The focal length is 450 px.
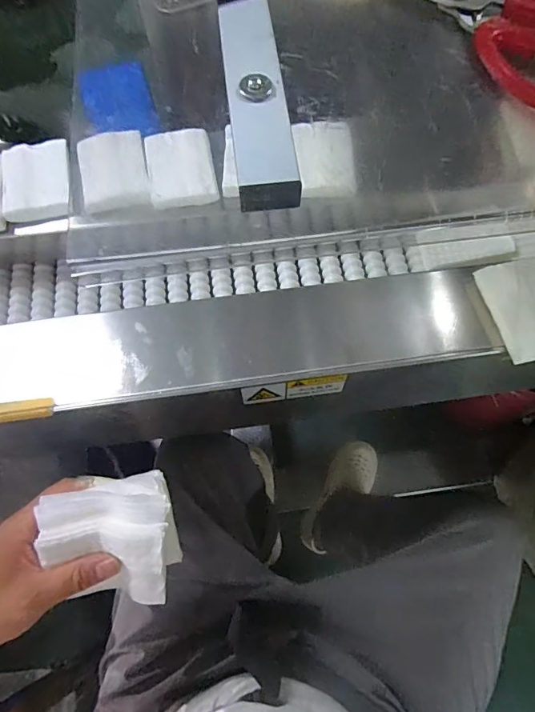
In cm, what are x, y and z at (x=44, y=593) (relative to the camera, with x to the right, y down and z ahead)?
(-16.8, 17.9, 33.6)

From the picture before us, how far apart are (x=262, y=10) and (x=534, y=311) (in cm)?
33.9

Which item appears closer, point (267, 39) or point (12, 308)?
point (267, 39)

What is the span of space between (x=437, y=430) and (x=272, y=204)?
111.7 centimetres

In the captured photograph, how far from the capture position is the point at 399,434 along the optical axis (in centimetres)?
122.4

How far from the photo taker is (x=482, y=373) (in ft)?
3.520

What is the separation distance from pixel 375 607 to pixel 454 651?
101 millimetres

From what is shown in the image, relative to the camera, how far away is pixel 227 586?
53.2 centimetres

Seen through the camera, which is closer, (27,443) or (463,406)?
(27,443)

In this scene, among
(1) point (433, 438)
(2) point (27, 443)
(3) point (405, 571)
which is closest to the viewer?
(3) point (405, 571)

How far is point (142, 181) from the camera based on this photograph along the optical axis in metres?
0.494

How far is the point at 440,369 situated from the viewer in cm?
111.6

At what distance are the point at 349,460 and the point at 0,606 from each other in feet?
2.746

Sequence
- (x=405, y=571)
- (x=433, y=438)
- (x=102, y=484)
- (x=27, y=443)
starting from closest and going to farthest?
(x=102, y=484)
(x=405, y=571)
(x=27, y=443)
(x=433, y=438)

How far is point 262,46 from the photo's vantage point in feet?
0.811

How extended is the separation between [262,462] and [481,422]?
22.80 inches

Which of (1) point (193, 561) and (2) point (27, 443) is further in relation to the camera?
(2) point (27, 443)

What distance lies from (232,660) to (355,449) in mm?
653

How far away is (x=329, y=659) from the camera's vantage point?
50.7 centimetres

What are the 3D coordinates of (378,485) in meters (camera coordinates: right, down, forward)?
(0.306, 0.357, 1.230)

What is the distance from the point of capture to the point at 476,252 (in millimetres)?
517

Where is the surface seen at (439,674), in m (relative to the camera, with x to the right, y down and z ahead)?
(0.199, 0.370, 0.518)

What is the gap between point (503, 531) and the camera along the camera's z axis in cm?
60.1
